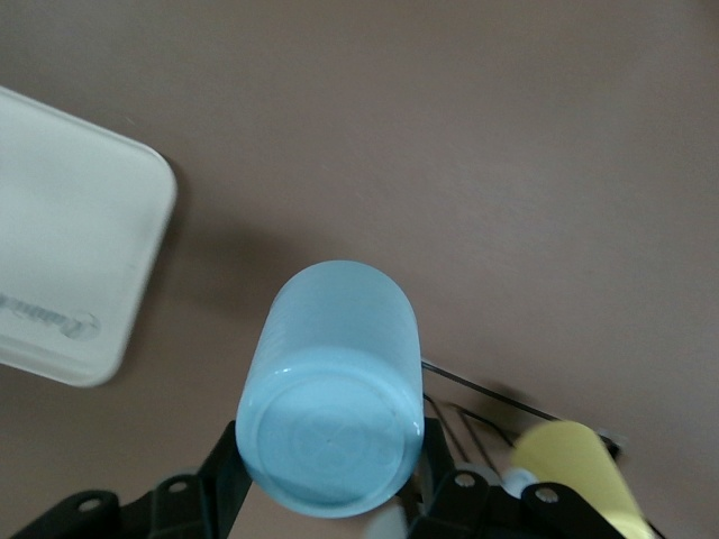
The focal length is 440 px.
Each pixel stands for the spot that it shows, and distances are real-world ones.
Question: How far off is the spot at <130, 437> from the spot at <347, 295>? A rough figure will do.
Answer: approx 14 inches

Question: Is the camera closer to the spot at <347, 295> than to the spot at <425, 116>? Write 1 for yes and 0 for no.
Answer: 1

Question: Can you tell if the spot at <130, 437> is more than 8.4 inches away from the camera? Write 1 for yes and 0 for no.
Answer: 1

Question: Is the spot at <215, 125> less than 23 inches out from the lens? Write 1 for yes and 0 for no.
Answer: 1

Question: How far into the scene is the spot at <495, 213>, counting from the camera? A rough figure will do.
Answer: Close to 15 inches.

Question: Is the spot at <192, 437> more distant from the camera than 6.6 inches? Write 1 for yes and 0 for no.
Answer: 1

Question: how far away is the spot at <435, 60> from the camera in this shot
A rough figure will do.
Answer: The spot at <435, 60> sits about 14 inches away.

